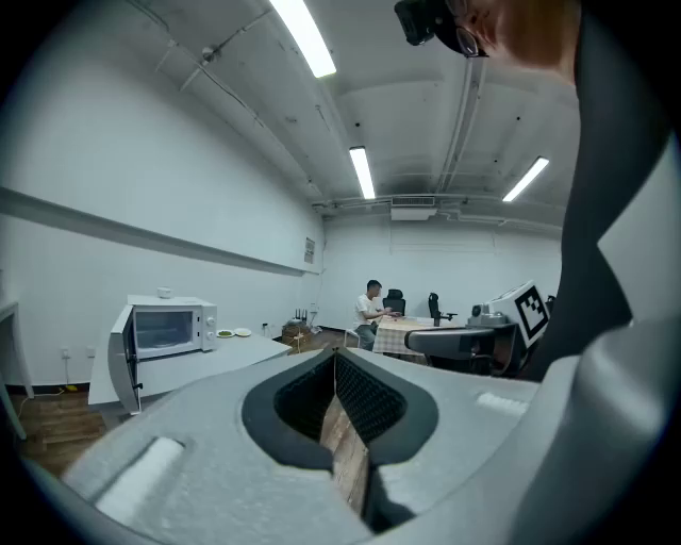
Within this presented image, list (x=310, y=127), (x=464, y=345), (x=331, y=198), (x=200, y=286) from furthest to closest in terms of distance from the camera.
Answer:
(x=331, y=198) → (x=310, y=127) → (x=200, y=286) → (x=464, y=345)

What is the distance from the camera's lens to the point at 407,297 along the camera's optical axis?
3.576 m

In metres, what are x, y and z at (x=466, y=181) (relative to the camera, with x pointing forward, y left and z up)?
(2.628, -2.766, 1.921)

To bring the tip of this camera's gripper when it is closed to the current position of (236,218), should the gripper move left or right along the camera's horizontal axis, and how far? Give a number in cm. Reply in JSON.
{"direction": "left", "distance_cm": 132.9}

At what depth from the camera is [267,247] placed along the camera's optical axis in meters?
2.451

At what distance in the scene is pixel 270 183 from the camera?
7.746 ft

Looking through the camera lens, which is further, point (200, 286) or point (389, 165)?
point (389, 165)

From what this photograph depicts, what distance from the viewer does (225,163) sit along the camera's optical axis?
1.547 m

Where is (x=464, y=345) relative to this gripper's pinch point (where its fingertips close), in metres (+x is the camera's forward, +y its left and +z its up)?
(0.031, -0.133, -0.029)

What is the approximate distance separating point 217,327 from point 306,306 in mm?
2187

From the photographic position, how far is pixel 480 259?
3112 millimetres

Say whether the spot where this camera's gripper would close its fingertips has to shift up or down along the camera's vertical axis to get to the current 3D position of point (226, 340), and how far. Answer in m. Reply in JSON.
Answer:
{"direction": "down", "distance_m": 0.403}

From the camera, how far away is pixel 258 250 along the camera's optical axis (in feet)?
7.439

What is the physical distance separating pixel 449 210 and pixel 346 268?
2.751 metres

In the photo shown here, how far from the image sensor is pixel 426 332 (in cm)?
16.5

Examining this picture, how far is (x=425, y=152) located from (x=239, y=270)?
3.512 m

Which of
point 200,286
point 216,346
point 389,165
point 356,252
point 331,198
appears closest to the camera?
point 216,346

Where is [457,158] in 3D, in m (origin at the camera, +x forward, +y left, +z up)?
(2.061, -2.075, 1.963)

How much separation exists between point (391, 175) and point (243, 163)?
8.665ft

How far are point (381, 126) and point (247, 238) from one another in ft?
8.292

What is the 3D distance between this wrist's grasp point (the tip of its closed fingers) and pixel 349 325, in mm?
4004

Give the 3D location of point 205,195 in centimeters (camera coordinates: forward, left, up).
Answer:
(141.5, 147.9, 85.5)

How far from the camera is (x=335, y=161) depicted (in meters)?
2.533

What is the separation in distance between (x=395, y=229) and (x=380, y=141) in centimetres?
214.5

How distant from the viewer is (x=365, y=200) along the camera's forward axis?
11.411ft

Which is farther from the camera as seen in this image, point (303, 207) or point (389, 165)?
point (303, 207)

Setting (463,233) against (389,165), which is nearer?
(389,165)
